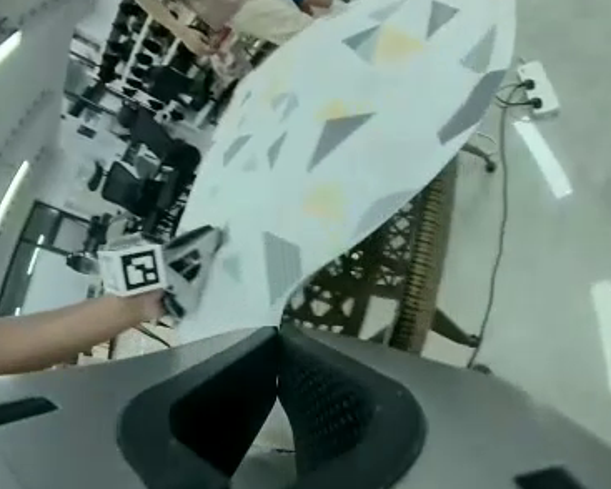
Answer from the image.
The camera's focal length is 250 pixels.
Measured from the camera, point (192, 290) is 38.8 centimeters away.
